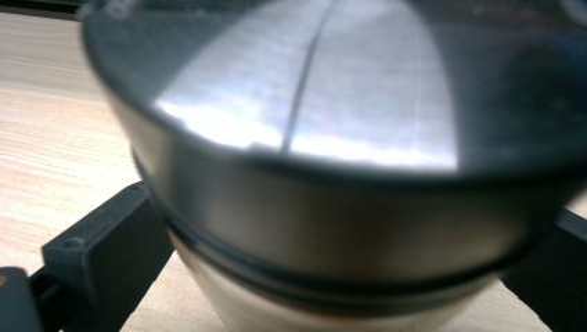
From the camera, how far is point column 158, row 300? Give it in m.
0.179 metres.

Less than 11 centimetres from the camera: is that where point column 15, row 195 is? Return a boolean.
False

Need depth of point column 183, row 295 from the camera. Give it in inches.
7.2 inches.

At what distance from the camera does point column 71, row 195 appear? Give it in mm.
222 millimetres.

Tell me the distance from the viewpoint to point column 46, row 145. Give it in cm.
24.9 centimetres.

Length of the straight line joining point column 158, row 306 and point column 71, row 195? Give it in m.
0.114 metres.

